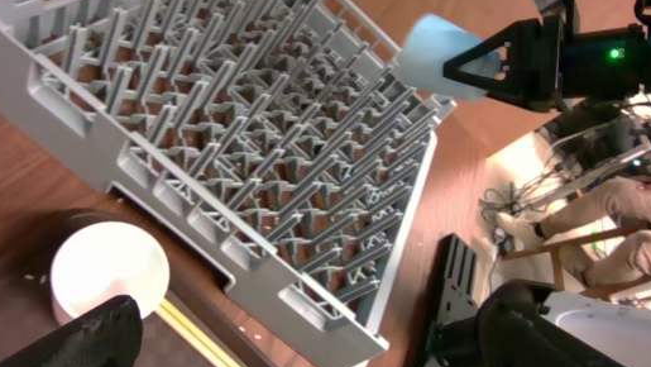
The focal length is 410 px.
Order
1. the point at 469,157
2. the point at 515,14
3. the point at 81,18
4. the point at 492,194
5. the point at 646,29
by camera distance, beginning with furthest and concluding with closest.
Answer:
the point at 492,194
the point at 469,157
the point at 515,14
the point at 81,18
the point at 646,29

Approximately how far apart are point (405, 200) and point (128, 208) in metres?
0.37

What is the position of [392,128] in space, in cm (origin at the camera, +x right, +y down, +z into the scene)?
(11.1, -9.2, 68.4)

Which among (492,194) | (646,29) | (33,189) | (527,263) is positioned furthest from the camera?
(492,194)

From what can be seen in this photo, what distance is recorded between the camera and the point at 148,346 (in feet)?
1.16

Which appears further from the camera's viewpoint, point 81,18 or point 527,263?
point 527,263

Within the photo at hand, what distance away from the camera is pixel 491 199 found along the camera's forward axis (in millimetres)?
2693

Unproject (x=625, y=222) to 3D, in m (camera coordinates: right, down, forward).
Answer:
(1.536, 0.197, 2.130)

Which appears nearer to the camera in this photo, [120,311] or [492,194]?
[120,311]

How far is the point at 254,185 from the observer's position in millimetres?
407

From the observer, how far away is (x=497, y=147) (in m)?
0.96

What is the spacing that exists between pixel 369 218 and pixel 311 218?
0.10 meters

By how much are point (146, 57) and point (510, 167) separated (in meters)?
3.04

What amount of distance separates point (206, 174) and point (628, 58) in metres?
0.41

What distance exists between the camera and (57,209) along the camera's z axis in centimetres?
36.5

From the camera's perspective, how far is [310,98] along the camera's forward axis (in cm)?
63.2

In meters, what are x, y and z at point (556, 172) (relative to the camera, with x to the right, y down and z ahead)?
(1.632, -0.077, 2.922)

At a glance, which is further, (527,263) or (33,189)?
(527,263)

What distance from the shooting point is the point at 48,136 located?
36.8 cm

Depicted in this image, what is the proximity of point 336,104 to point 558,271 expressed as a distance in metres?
2.04

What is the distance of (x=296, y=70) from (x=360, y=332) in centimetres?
40.9

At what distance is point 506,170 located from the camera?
3.02 metres

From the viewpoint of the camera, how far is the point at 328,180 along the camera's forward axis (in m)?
0.57
